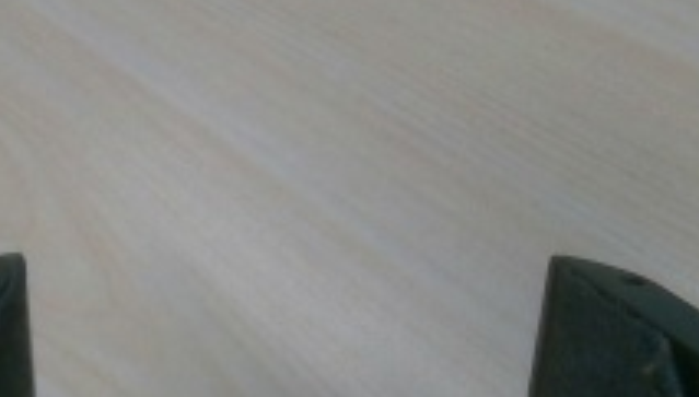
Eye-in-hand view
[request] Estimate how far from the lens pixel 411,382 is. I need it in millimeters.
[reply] I'd estimate 136 millimeters.
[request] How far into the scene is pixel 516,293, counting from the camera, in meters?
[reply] 0.146 meters, roughly.
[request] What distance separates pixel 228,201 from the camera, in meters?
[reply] Roughly 0.158 meters.
